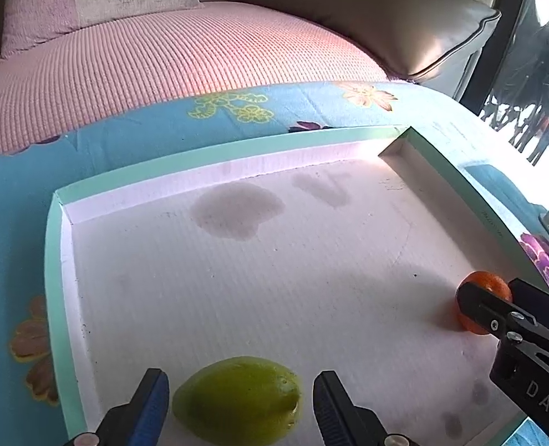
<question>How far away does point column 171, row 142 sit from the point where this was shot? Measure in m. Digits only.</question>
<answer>0.267</answer>
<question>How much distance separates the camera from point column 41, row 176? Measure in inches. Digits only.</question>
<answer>9.0</answer>
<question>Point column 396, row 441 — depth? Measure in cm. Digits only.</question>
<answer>7.0</answer>
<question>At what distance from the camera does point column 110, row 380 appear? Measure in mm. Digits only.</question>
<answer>137</answer>
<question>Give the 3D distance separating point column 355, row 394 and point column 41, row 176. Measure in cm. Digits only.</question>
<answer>27.3</answer>
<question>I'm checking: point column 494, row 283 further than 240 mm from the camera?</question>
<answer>No.</answer>
